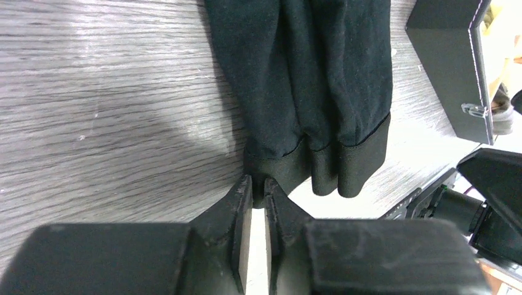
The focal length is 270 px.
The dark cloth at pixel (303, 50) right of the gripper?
yes
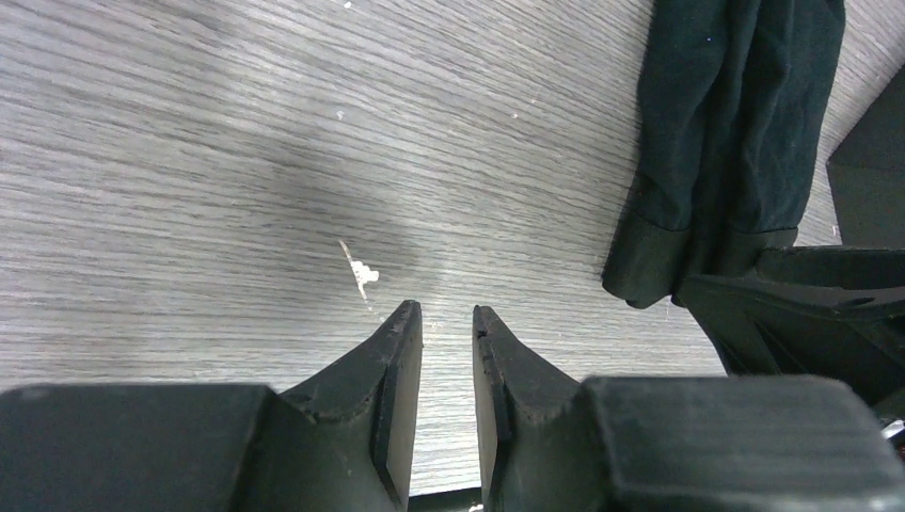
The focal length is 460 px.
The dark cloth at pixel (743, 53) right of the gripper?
yes
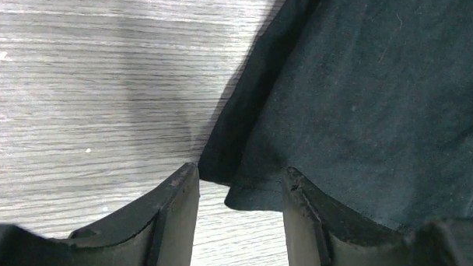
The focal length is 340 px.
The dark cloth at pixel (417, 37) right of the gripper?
yes
